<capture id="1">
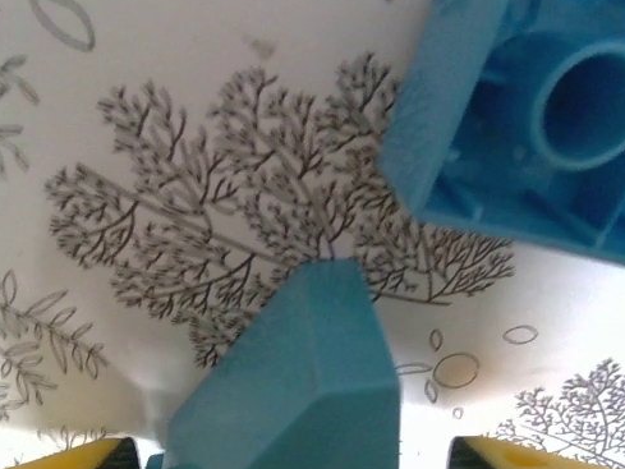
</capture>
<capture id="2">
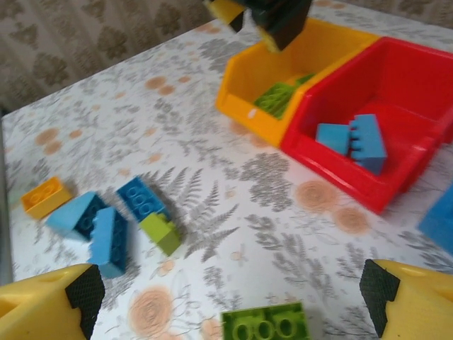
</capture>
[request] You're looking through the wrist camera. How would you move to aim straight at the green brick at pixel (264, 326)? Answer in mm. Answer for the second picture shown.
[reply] Right 26mm and down 121mm.
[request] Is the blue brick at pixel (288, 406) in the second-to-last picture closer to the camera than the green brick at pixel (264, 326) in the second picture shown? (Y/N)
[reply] Y.
